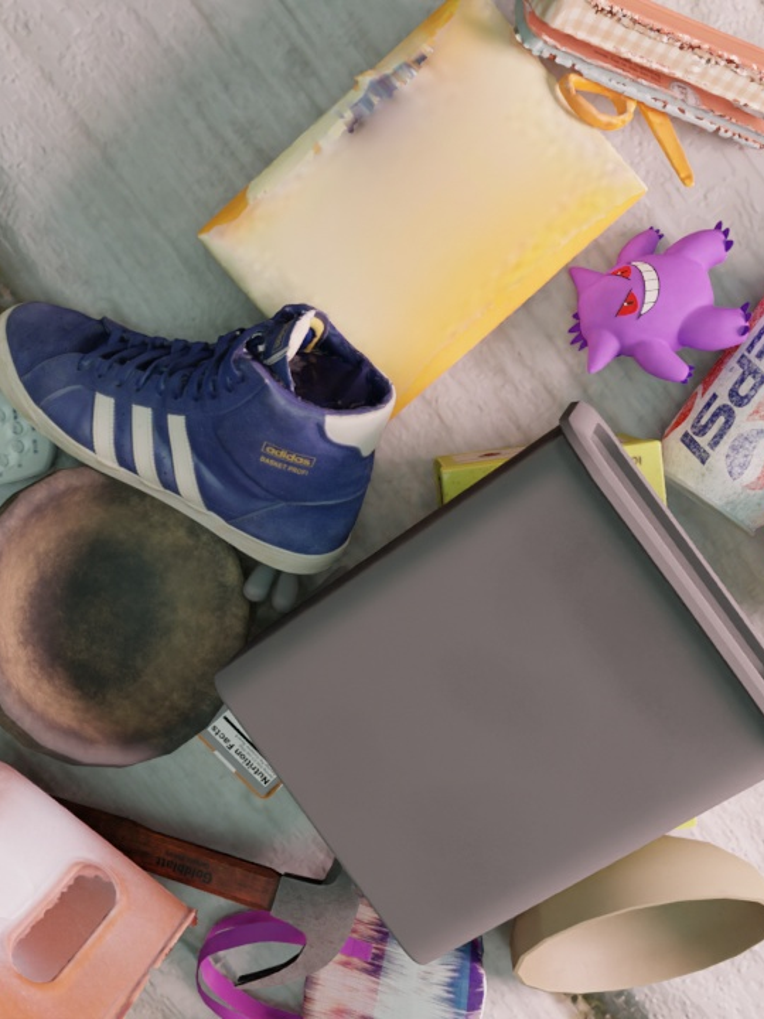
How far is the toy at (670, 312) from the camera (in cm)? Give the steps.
Endpoints: (569, 327), (749, 327)
Actual span ≈ 9.9 cm
Apparent span = 749 - 569 = 180 px
Focal length ≈ 1300 px
Depth = focal length × actual span / apparent span = 1300 × 9.9 / 180 = 71.5 cm
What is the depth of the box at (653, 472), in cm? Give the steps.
Endpoints: (643, 438), (675, 831)
Actual span ≈ 22.3 cm
Apparent span = √((675 - 643)² + (831 - 438)²) = 394 px
Depth = focal length × actual span / apparent span = 1300 × 22.3 / 394 = 73.6 cm
